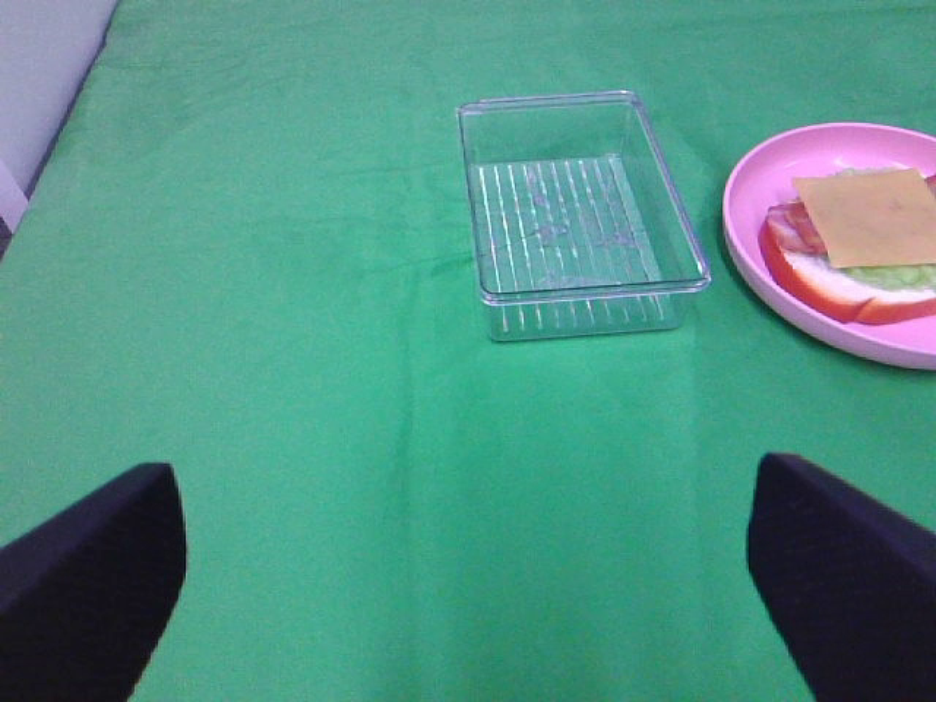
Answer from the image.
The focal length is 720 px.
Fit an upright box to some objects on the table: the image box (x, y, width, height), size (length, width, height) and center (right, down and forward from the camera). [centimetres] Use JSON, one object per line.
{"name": "clear plastic container", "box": [458, 91, 253, 250], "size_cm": [19.1, 13.2, 4.8], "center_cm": [6.7, -9.5, 48.2]}

